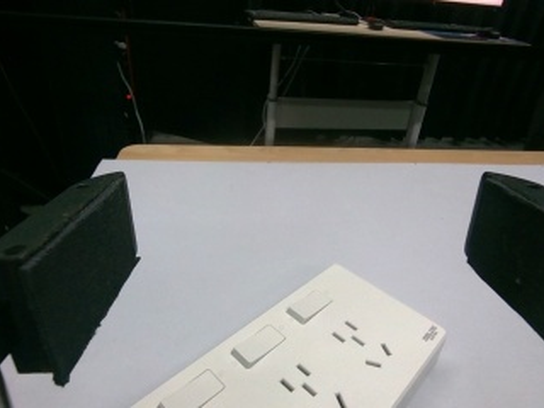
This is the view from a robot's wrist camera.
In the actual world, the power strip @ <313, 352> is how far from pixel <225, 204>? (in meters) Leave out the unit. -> 0.206
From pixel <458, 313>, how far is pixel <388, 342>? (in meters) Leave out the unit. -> 0.087
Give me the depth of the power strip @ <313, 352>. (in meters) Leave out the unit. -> 0.204
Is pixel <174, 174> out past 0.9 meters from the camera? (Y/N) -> N
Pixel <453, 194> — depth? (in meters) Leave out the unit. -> 0.430
